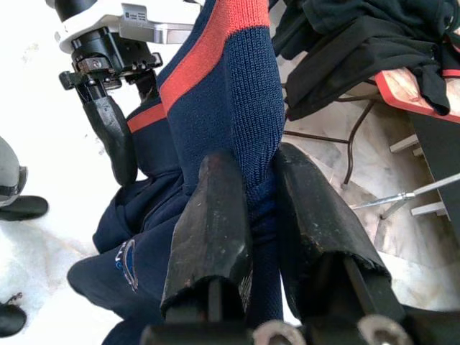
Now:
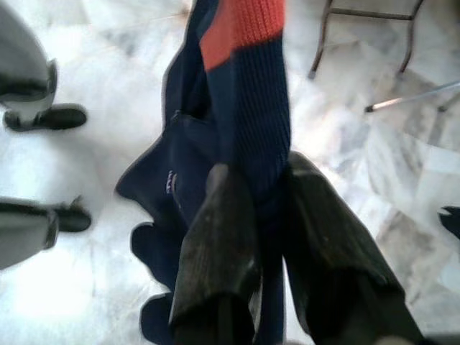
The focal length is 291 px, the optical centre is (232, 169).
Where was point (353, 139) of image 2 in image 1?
hidden
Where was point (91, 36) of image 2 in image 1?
[68, 135]
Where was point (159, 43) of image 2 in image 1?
hidden
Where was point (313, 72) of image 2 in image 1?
hidden
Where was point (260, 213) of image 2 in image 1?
on the gripper
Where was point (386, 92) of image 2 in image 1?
hidden
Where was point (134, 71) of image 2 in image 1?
[103, 168]
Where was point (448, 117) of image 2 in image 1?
[388, 224]
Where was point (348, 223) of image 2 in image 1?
on the gripper
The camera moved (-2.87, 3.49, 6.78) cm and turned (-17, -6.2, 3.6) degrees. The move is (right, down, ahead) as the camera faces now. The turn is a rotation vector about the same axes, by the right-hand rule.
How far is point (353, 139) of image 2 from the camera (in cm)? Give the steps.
In image 1: hidden, so can't triangulate
Depth by eye ≈ 106.3 cm
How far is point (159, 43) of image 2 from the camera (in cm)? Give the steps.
In image 1: hidden, so can't triangulate
Depth by eye ≈ 90.5 cm
